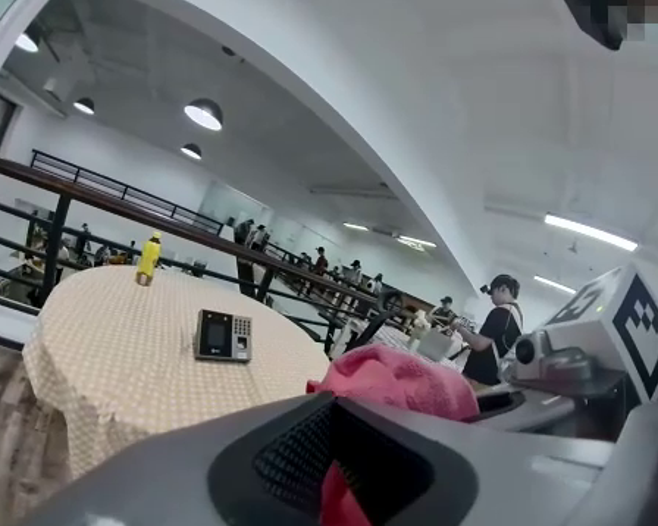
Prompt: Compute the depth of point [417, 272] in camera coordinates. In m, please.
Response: around 7.17m

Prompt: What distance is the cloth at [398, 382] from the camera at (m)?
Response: around 0.11m

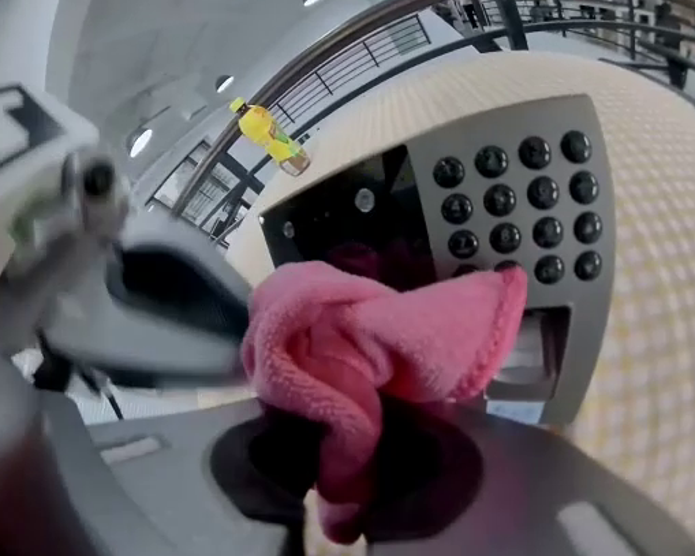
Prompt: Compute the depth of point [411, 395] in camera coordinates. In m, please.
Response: around 0.06m

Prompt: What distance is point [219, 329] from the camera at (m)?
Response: around 0.10m

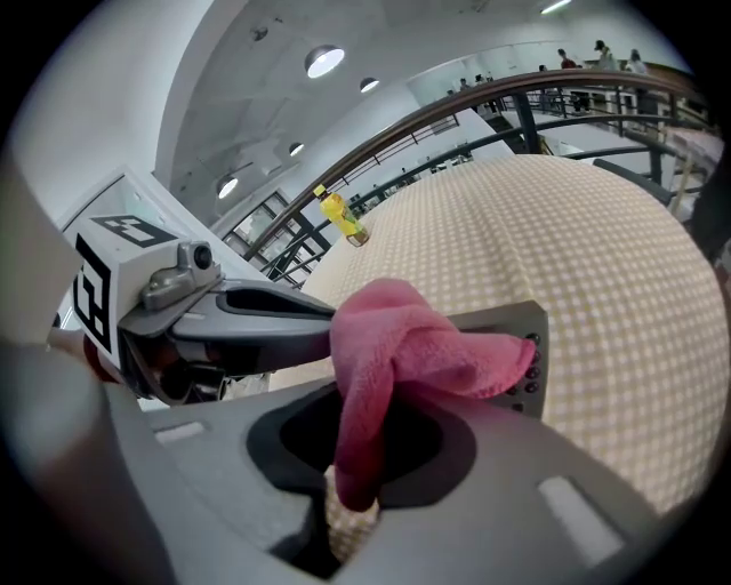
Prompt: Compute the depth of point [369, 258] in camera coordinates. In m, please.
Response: around 0.47m

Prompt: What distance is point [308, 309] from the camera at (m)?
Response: around 0.13m

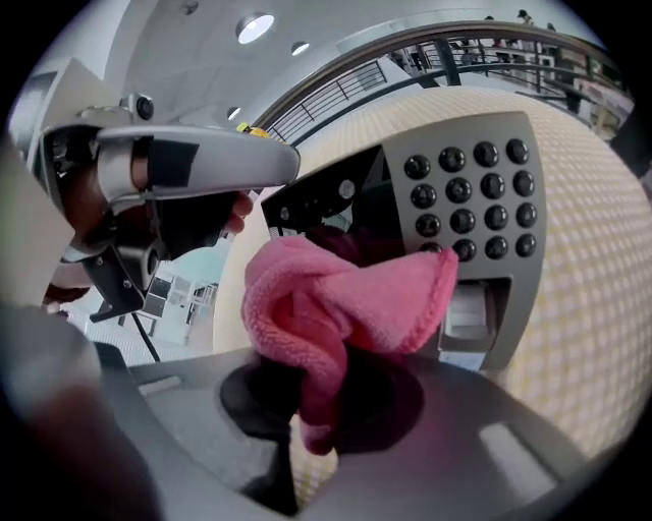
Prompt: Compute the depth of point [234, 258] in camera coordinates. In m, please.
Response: around 0.48m

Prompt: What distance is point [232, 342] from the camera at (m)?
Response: around 0.29m

